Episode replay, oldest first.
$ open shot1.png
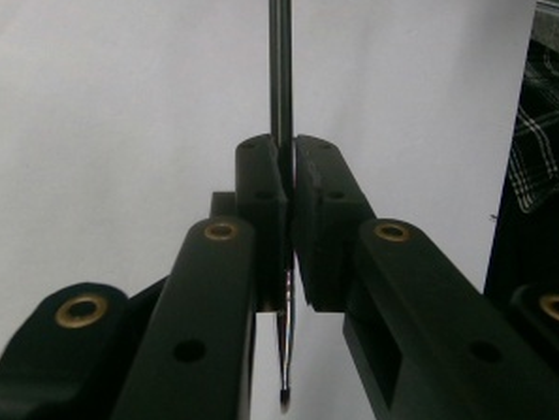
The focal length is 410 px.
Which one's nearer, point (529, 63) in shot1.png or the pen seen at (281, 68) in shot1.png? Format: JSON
{"value": "pen seen at (281, 68) in shot1.png"}
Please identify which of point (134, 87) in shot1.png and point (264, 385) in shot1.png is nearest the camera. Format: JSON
{"value": "point (264, 385) in shot1.png"}
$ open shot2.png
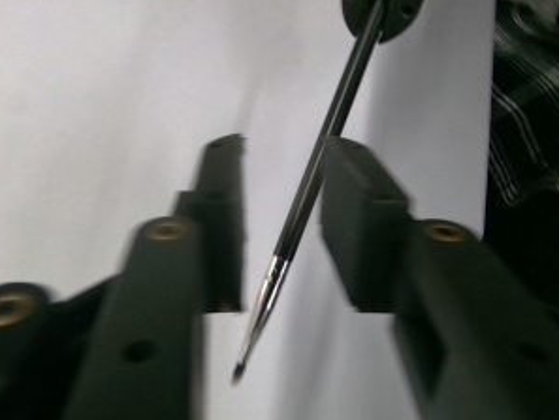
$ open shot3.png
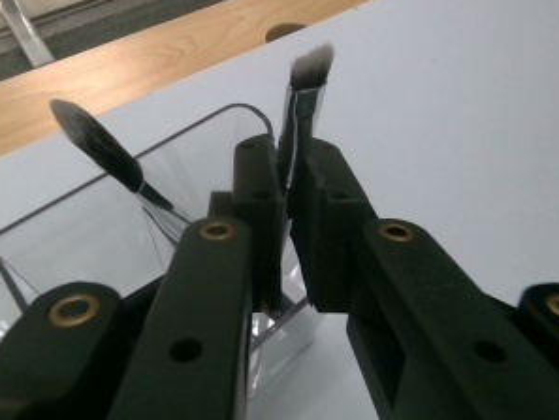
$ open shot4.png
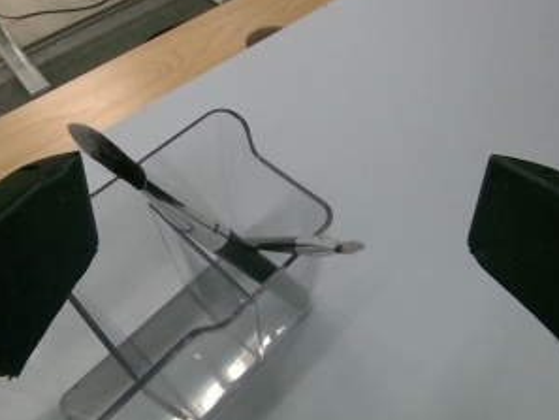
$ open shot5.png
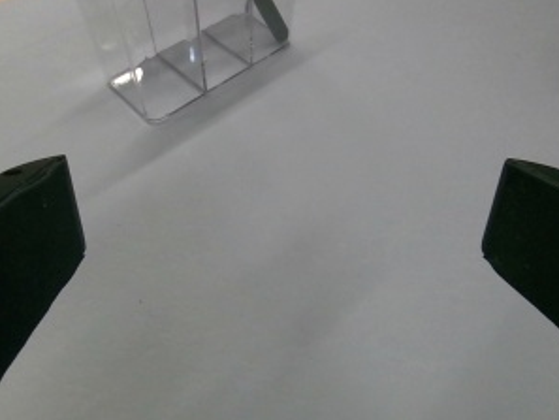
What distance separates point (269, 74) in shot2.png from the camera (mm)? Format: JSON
{"value_mm": 198}
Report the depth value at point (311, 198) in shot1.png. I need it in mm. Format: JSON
{"value_mm": 90}
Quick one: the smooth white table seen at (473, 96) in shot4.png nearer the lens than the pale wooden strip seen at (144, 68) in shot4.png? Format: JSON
{"value": true}
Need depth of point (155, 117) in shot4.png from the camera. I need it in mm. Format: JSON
{"value_mm": 298}
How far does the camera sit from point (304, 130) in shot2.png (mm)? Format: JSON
{"value_mm": 190}
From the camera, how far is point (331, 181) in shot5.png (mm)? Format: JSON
{"value_mm": 236}
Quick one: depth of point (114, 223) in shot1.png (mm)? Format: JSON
{"value_mm": 186}
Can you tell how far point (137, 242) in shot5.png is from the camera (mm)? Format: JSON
{"value_mm": 208}
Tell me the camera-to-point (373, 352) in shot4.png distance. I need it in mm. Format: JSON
{"value_mm": 205}
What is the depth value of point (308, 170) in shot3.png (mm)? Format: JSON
{"value_mm": 100}
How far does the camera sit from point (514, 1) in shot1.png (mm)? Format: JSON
{"value_mm": 249}
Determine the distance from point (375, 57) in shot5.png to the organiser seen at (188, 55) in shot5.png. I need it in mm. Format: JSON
{"value_mm": 140}
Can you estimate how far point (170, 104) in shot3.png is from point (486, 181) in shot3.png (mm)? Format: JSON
{"value_mm": 209}
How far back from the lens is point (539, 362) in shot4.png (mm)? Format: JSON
{"value_mm": 203}
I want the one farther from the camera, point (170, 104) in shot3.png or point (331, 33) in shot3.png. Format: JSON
{"value": "point (331, 33) in shot3.png"}
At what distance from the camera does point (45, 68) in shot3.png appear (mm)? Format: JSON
{"value_mm": 316}
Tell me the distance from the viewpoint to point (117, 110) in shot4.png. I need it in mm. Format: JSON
{"value_mm": 335}
